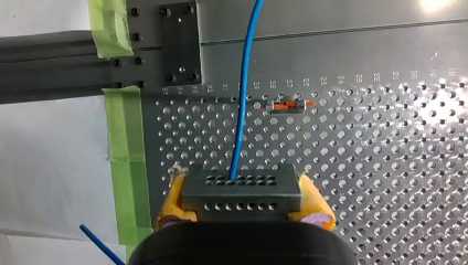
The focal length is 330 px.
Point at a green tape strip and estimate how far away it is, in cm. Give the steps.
Pixel: (107, 35)
Edges: (92, 30), (127, 25)
Size in pixels = sqrt((127 - 92)^2 + (30 - 25)^2) = 35 px
Physical size: about 4.6 cm
Depth = focal length * physical size / size in pixels = 330 * 4.6 / 35 = 43.4 cm
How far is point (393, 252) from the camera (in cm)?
40.8
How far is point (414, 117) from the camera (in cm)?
38.7
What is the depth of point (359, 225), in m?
0.411
